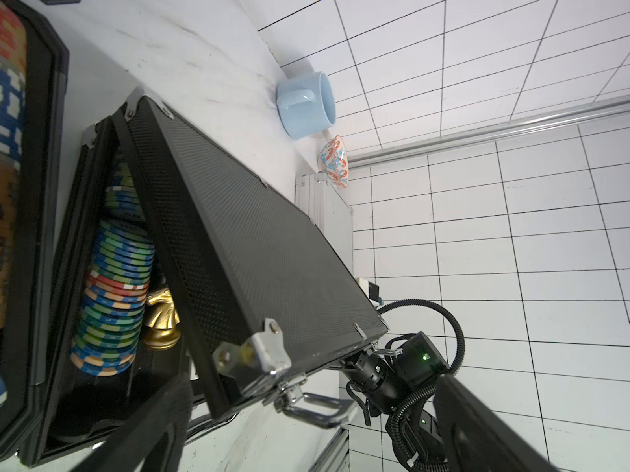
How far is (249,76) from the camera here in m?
0.431

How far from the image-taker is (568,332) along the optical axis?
23.80 inches

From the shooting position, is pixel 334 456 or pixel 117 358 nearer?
pixel 117 358

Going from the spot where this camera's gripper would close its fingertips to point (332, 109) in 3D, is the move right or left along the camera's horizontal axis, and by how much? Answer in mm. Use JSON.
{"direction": "right", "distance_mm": 40}

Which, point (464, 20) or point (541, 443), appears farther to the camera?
point (541, 443)

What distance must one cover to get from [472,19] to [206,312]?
23.86 inches

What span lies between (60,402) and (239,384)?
0.526 feet

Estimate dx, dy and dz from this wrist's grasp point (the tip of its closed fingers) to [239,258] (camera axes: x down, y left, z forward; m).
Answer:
(-0.039, 0.037, 0.049)

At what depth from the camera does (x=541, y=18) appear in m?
0.468

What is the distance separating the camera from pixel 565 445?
22.37 inches

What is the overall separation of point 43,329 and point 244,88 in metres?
0.390

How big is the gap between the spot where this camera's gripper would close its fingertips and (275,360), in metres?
0.017

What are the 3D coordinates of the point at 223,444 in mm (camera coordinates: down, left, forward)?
(233, 109, 310)

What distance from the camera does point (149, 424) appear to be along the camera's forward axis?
2.47 inches

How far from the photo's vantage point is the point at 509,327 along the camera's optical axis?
0.641 meters

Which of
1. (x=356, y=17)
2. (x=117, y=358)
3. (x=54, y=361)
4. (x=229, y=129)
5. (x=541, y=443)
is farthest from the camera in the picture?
(x=541, y=443)

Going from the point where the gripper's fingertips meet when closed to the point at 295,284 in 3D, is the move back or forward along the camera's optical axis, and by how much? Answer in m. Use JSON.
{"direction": "forward", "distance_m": 0.098}

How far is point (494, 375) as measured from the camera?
63.1 centimetres

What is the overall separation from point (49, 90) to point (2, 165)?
5.5cm

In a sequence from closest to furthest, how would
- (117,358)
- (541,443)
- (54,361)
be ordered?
(54,361), (117,358), (541,443)

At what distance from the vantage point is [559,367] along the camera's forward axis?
0.597 metres

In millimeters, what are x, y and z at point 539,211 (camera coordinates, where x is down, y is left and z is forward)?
(-55, -542, 670)

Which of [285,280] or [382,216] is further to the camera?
[382,216]

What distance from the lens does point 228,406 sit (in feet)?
0.337

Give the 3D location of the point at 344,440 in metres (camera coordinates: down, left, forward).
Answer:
(0.491, -0.073, 0.684)

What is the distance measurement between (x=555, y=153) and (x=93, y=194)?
923 mm

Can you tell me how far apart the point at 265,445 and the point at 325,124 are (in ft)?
1.698
